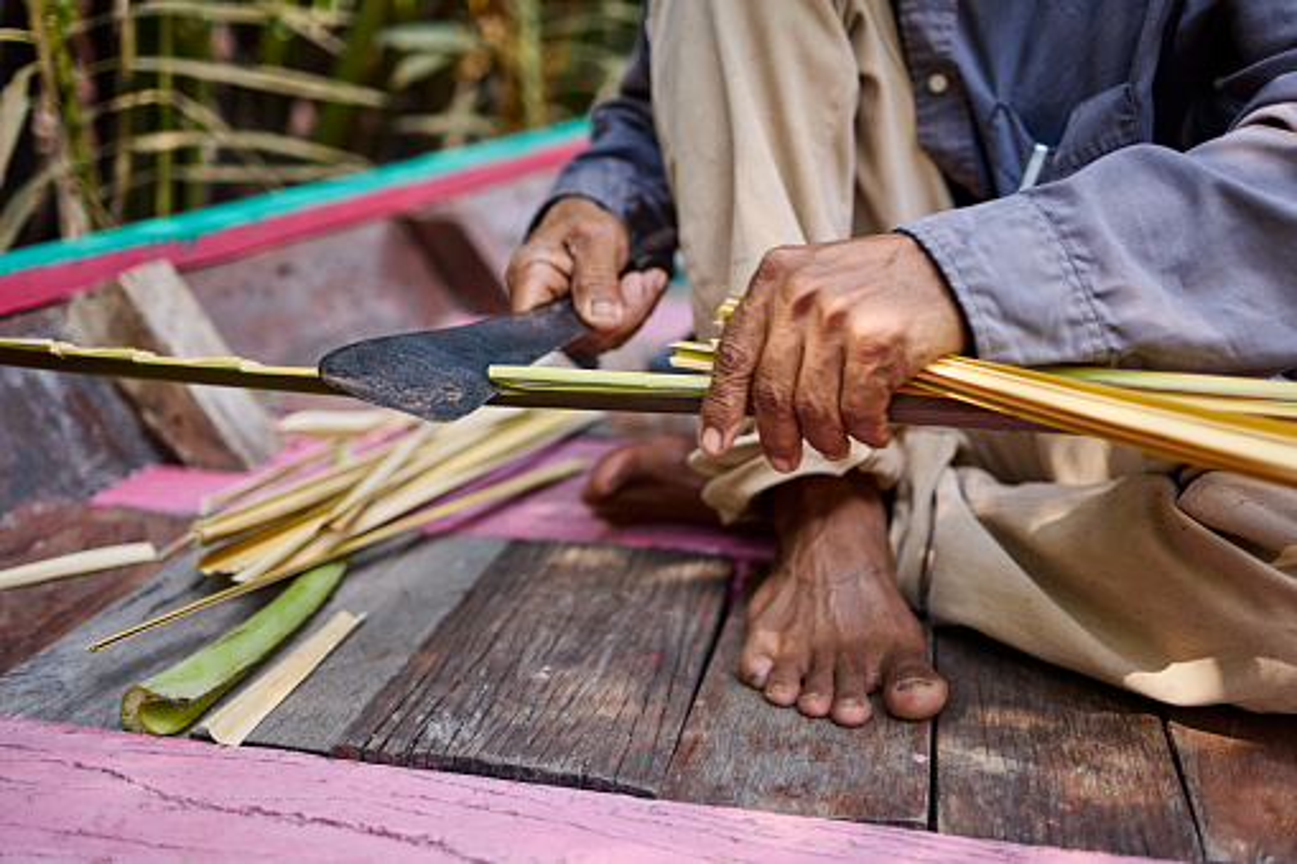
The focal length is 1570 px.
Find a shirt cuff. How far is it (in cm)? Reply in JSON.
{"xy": [1015, 284], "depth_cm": 70.2}
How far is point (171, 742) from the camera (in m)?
0.728
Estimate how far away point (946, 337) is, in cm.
70.6
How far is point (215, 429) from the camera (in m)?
1.042
